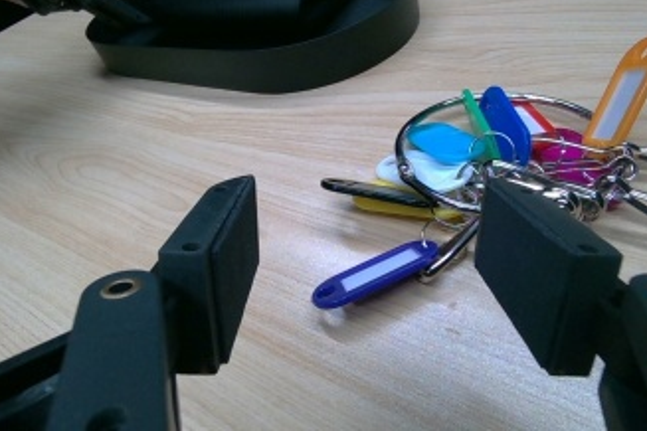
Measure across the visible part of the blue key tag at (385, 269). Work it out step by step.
Real size: about 4.6 cm
Opposite edges: (313, 302), (436, 247)
Apparent size = sqrt((436 - 313)^2 + (302 - 247)^2) = 135 px
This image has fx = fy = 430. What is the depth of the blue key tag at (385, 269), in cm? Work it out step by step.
Depth = focal length * real size / apparent size = 430 * 4.6 / 135 = 14.7 cm
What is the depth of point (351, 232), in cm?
17.7
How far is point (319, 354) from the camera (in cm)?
14.3
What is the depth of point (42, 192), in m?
0.254
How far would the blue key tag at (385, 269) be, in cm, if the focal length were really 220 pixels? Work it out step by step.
Depth = focal length * real size / apparent size = 220 * 4.6 / 135 = 7.5 cm
